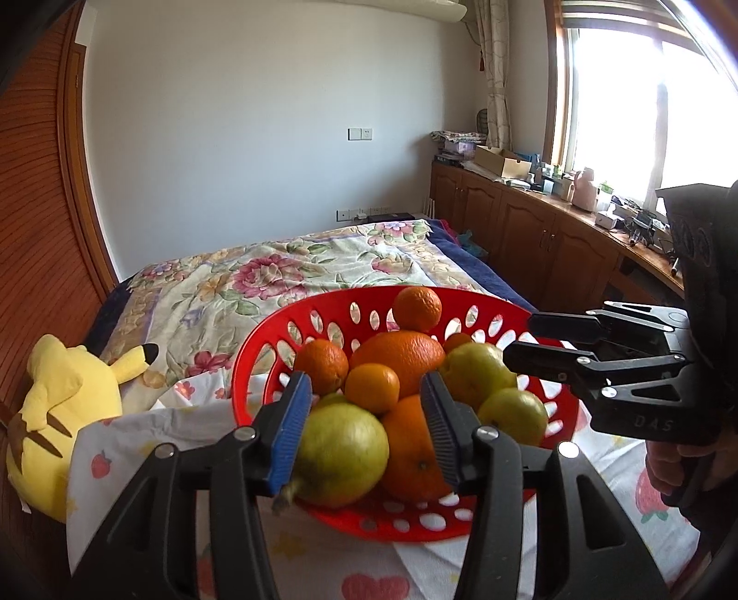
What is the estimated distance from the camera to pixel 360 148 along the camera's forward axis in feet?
5.687

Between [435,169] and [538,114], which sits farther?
[435,169]

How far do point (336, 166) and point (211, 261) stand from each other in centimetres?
113.3

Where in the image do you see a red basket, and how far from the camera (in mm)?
(258, 351), 198 mm

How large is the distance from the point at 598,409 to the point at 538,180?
1.766 meters

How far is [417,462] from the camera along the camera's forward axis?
0.464 feet

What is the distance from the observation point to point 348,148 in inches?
67.16

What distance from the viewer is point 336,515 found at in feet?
0.382

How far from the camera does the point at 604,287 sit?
0.916 metres

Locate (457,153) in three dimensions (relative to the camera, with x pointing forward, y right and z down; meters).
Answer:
(1.695, 0.630, -1.051)

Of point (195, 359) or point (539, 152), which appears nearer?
point (195, 359)

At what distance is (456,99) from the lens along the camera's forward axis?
1.665 metres

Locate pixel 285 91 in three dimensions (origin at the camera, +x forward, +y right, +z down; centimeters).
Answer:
(133.3, -50.1, -132.7)

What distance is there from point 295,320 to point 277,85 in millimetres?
1794

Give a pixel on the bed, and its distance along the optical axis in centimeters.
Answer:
[258, 272], 98.1 centimeters

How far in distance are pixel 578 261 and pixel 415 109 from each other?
4.896 feet

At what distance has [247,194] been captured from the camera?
165.9 centimetres

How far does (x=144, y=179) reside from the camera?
50.56 inches

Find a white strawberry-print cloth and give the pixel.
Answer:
[152, 429]

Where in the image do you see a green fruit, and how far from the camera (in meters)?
(344, 455), 0.115 meters

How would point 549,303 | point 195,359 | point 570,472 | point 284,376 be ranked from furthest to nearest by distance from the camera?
point 549,303, point 195,359, point 284,376, point 570,472
